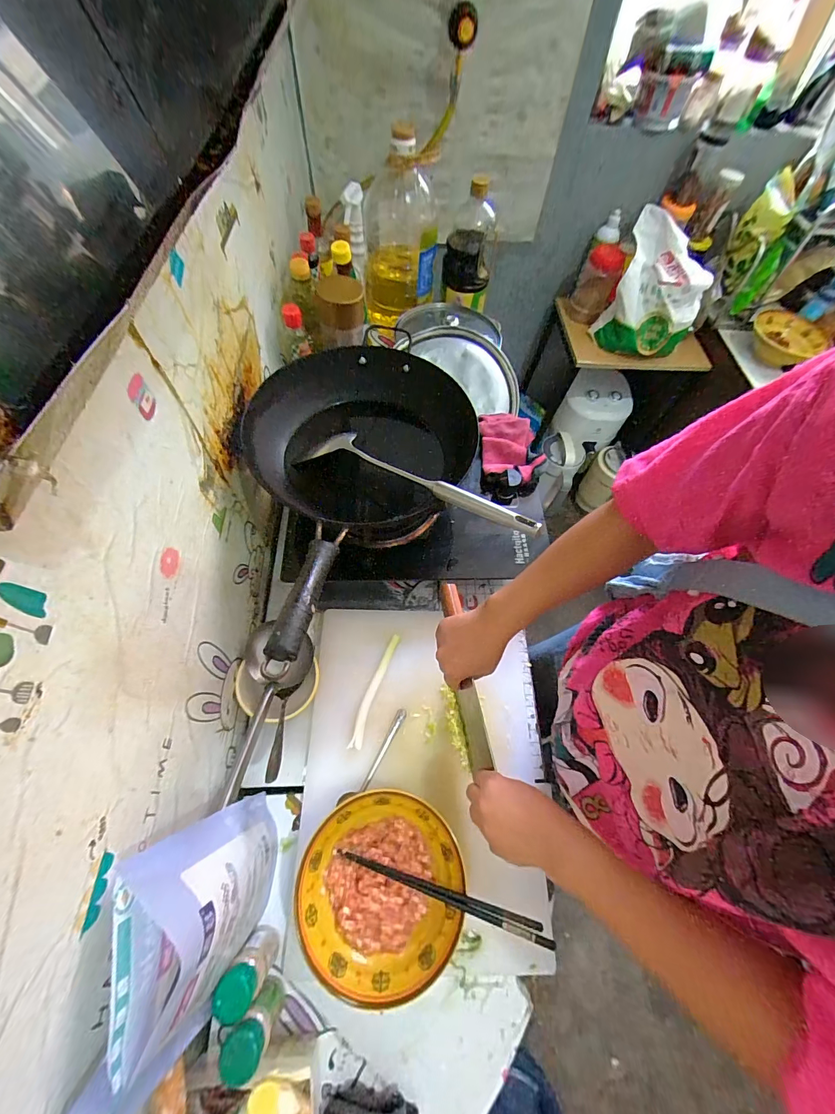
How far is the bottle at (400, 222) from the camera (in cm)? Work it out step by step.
Opposite edges: (394, 122), (394, 323)
Actual size ≈ 43.1 cm
Apparent size = 323 − 122 = 201 px
Focal length ≈ 390 px
Distance from the camera = focal length × actual size / apparent size = 390 × 43.1 / 201 = 83.6 cm
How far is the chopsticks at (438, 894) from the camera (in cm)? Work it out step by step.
Opposite edges: (341, 849), (554, 941)
Actual size ≈ 26.2 cm
Apparent size = √((554 − 341)² + (941 − 849)²) = 232 px
Distance from the camera = focal length × actual size / apparent size = 390 × 26.2 / 232 = 44.0 cm
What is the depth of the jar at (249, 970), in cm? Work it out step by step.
Opposite edges: (275, 929), (216, 1023)
Actual size ≈ 11.7 cm
Apparent size = √((275 − 216)² + (1023 − 929)²) = 111 px
Distance from the camera = focal length × actual size / apparent size = 390 × 11.7 / 111 = 41.1 cm
